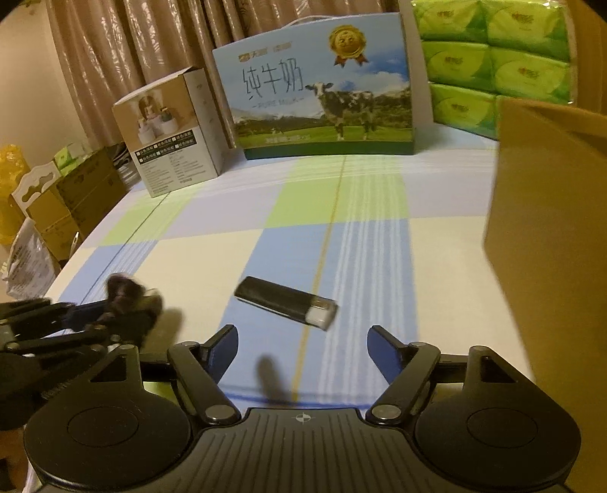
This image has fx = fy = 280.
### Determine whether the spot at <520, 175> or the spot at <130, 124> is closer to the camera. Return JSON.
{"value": "spot at <520, 175>"}

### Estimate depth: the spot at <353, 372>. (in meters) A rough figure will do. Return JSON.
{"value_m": 0.16}

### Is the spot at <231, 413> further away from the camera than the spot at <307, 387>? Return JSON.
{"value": false}

